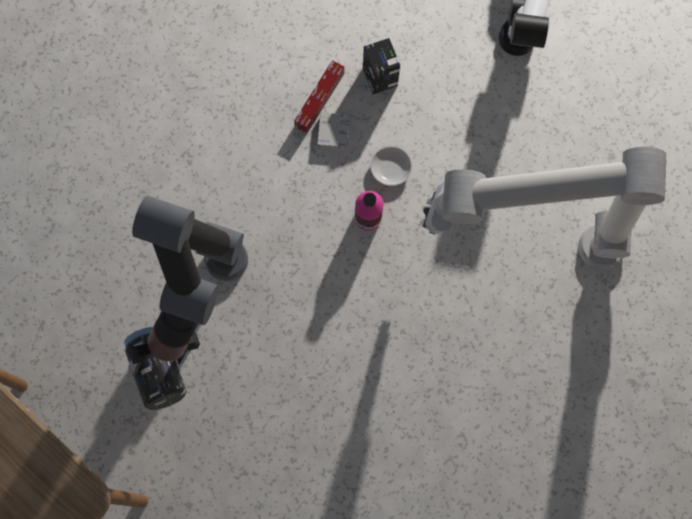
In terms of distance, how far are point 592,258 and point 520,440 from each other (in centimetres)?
44.9

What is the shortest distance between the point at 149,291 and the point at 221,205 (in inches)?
10.36

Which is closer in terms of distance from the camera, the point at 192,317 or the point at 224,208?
the point at 192,317

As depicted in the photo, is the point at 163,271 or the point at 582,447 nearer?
the point at 163,271

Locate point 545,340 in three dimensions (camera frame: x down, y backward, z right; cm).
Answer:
(18.5, -255.1, 45.5)

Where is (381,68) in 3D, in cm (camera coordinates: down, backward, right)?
(-43.9, -257.0, 8.1)

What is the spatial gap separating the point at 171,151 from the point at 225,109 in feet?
0.54

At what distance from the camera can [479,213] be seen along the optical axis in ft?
7.18

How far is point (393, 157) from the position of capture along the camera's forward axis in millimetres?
2648

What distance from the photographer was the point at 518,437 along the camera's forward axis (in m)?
2.50

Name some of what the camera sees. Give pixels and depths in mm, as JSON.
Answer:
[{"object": "box", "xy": [319, 97], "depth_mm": 2639}, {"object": "bottle", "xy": [368, 210], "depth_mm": 2493}]

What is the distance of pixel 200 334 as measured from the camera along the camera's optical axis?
2550mm

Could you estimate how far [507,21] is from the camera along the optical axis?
2.70 meters

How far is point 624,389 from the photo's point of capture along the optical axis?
2.52 meters

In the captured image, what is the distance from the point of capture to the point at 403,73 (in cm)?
270.3

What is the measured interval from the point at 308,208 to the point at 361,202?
0.576ft

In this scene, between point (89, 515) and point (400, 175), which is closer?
point (89, 515)

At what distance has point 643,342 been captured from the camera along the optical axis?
2551 mm
